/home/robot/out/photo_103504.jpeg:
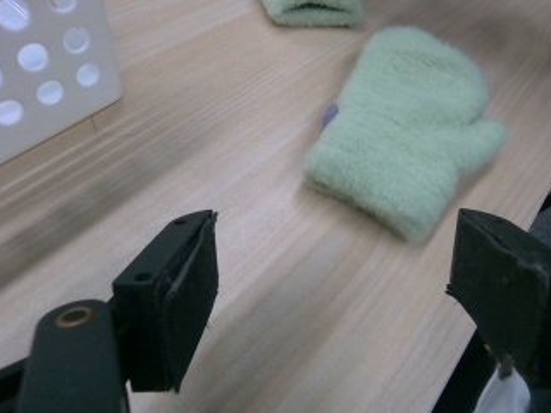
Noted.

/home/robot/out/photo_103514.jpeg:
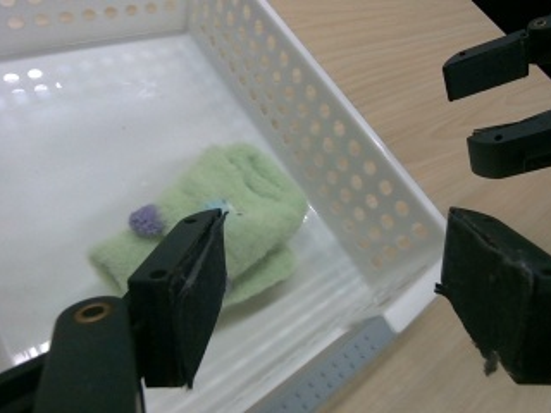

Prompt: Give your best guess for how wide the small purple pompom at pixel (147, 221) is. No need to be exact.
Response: Somewhere near 15mm.

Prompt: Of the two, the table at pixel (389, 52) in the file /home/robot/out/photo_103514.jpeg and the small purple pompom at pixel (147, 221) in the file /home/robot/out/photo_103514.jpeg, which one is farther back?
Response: The table, it's more distant.

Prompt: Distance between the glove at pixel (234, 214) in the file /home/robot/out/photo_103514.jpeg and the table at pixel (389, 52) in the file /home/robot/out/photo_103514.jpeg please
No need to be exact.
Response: Around 302mm, point to point.

